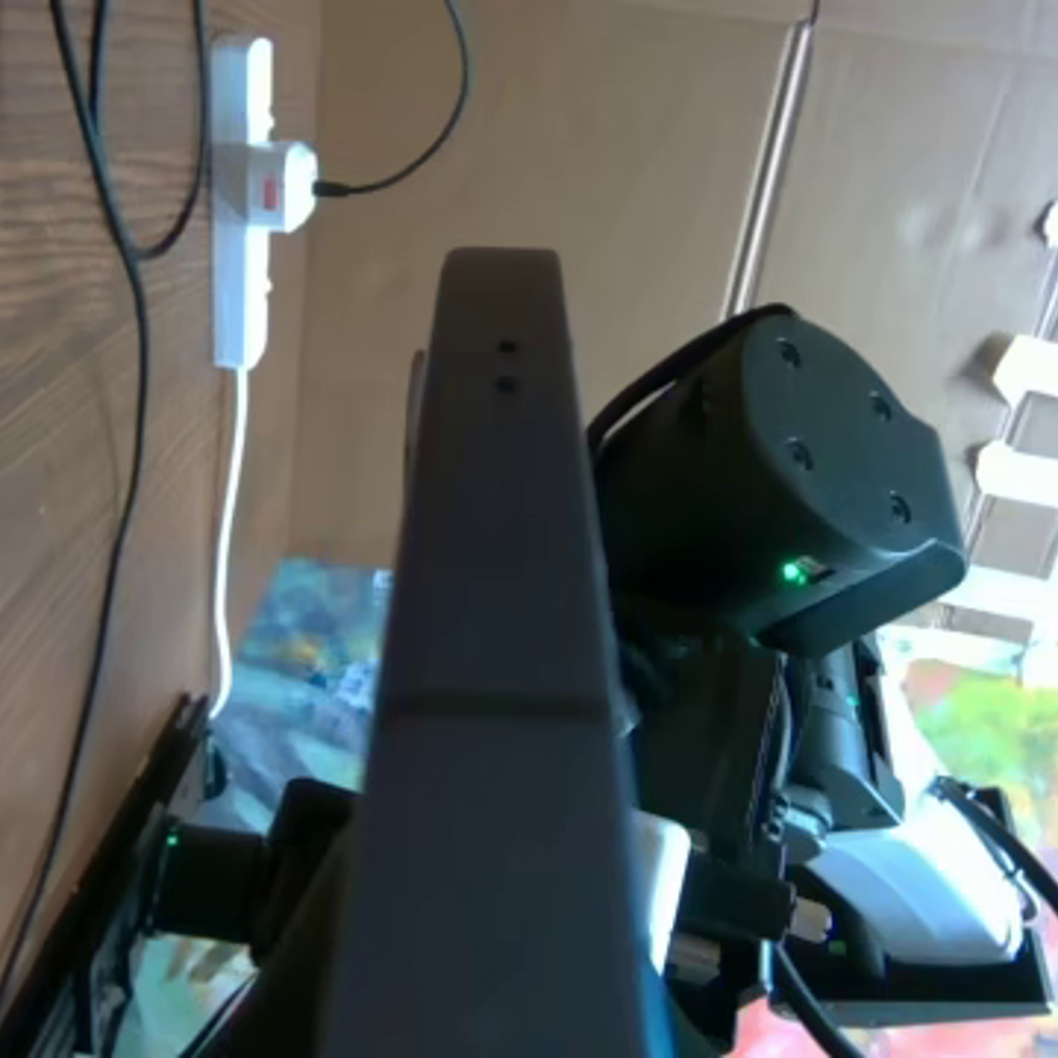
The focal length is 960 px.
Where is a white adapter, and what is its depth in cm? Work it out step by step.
Position in the image: (260, 171)
Opposite edges: (214, 203), (313, 201)
Apparent size = √((313 − 214)² + (203 − 201)²) = 99 px
Physical size ≈ 6.1 cm
Depth = focal length × physical size ÷ apparent size = 960 × 6.1 ÷ 99 = 59.2 cm
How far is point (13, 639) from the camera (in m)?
0.390
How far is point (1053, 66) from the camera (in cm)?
85.1
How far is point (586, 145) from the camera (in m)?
0.891
